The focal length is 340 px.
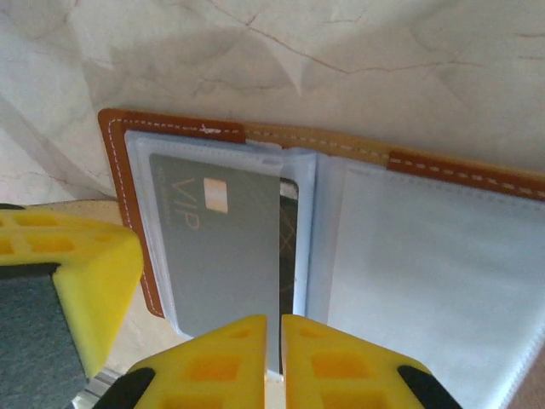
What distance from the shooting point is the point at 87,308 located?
82 millimetres

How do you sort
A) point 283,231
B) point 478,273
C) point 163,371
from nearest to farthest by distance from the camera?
1. point 163,371
2. point 478,273
3. point 283,231

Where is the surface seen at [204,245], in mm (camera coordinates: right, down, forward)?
(-23, 14, 119)

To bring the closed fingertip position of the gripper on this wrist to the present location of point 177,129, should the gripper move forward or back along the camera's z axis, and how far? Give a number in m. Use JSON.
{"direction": "forward", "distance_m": 0.018}

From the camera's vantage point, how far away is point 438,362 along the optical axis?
0.329 feet

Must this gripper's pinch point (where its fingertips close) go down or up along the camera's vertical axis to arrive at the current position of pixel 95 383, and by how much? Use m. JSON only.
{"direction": "down", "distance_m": 0.101}

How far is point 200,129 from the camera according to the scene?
10.8 centimetres

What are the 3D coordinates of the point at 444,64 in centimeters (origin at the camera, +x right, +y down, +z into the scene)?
(4.1, -3.3, 7.8)

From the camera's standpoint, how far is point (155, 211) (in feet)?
0.405

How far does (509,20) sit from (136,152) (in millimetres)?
110

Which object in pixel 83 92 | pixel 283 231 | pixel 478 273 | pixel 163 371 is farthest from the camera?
pixel 83 92

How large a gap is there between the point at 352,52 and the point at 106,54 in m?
0.082

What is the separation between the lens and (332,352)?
0.229 ft

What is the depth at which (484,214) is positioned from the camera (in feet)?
0.251

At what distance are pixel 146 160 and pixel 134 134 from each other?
1.0 cm

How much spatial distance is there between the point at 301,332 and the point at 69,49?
0.401 feet

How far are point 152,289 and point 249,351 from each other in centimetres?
10.2

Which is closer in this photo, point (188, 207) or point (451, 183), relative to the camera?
point (451, 183)

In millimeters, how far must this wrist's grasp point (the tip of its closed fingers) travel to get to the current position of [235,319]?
42

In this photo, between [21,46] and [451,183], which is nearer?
[451,183]

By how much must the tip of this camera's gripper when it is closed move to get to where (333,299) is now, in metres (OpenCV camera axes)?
(0.019, -0.005, 0.015)

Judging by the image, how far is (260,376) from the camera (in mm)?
61

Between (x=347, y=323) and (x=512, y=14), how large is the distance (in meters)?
0.091

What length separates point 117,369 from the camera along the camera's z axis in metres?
0.228

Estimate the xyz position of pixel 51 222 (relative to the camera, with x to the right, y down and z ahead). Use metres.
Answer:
(-0.066, 0.005, 0.101)

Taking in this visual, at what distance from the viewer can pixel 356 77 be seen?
87 millimetres

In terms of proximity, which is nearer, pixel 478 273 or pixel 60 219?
pixel 478 273
